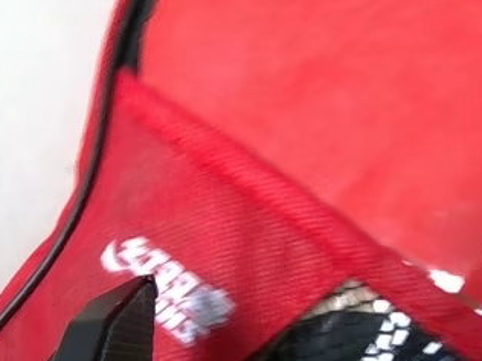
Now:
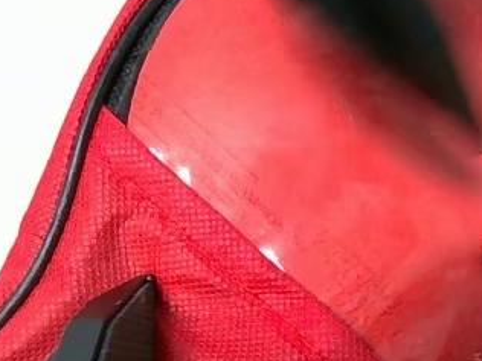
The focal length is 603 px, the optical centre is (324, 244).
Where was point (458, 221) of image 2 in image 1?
[421, 113]
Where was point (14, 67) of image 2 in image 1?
[52, 62]
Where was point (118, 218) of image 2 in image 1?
[146, 160]
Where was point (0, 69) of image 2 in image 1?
[42, 65]
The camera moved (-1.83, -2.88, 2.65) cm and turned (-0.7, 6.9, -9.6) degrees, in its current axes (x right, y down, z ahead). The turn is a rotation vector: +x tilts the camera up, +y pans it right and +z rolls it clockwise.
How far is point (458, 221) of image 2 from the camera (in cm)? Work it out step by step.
In image 1: (421, 113)
Lens distortion: small
Corrected for the turn = (421, 113) rotated by (0.7, -6.9, 9.6) degrees = (369, 119)
Disparity in y = 119 - 221 = -102 px
Pixels from centre = 119 - 244 = -125 px
Depth = (focal length * move down - pixels from centre * move ahead) / disparity = (603 * (-2.88) - (-125) * 2.65) / (-102) = (-1736.64 - (-331.25)) / (-102) = -1405.39 / (-102) = 13.8 cm
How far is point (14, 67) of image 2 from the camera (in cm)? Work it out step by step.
In image 1: (52, 62)
Lens distortion: small
Corrected for the turn = (52, 62) rotated by (0.7, -6.9, 9.6) degrees = (-4, -10)
Disparity in y = -10 - 67 = -77 px
Pixels from centre = -10 - 244 = -254 px
Depth = (focal length * move down - pixels from centre * move ahead) / disparity = (603 * (-2.88) - (-254) * 2.65) / (-77) = (-1736.64 - (-673.1)) / (-77) = -1063.54 / (-77) = 13.8 cm
